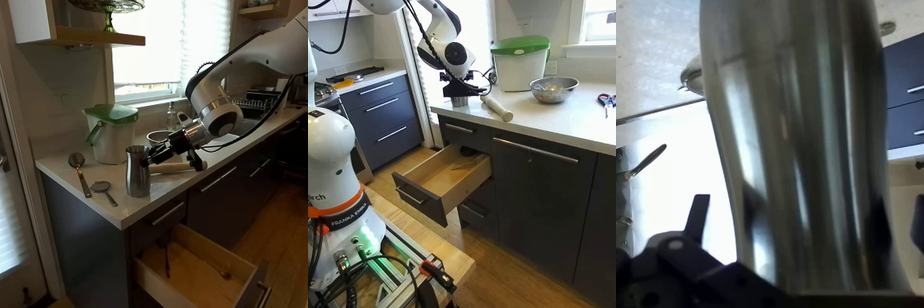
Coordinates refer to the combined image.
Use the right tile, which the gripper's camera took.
The camera sees the cup at pixel x=797, y=124 at a depth of 15.1 cm.
The distance from the camera to the point at x=922, y=61 exceeds that to the point at x=846, y=203 by 112.5 cm.
The point at x=798, y=156 is at a depth of 15.2 cm.
The point at x=882, y=133 lies at roughly 17.2 cm from the camera.
